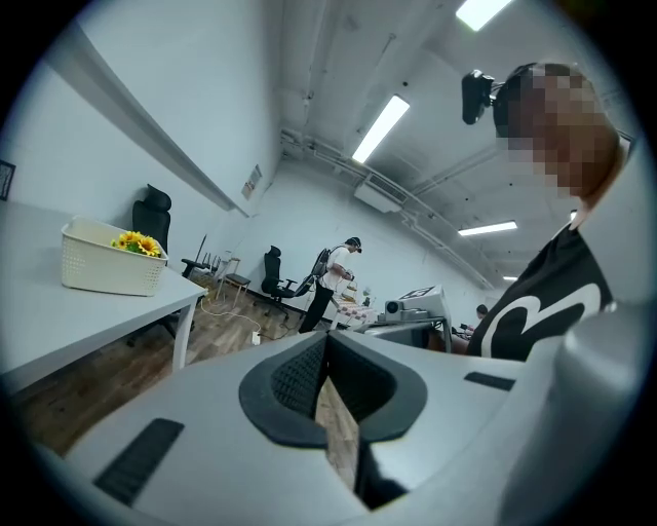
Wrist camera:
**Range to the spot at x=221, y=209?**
6.2 ft

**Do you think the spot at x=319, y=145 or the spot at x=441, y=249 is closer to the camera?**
the spot at x=319, y=145

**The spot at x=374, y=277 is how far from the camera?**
10.8 ft

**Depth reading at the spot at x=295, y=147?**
8.2 ft

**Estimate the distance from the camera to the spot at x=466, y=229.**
7.7 ft

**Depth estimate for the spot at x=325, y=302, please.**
6.8 ft

